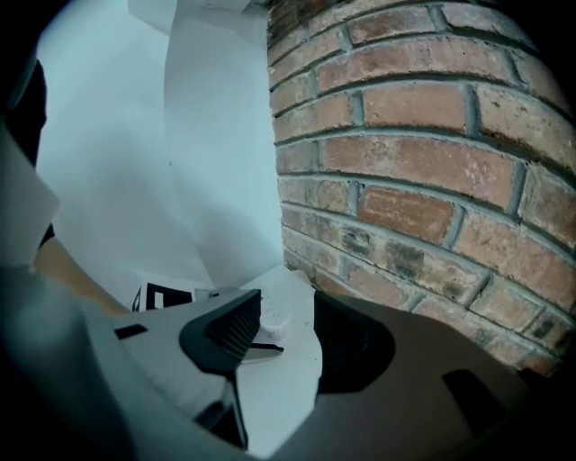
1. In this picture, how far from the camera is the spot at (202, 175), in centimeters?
approx. 20.4 cm
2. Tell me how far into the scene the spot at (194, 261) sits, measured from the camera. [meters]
approx. 0.241 m
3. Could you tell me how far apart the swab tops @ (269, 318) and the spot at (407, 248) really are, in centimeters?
approx. 24.9 cm
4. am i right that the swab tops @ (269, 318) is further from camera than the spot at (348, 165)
yep
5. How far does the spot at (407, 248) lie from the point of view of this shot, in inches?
approx. 5.0 in
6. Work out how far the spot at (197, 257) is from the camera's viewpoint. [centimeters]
approx. 24.2 cm
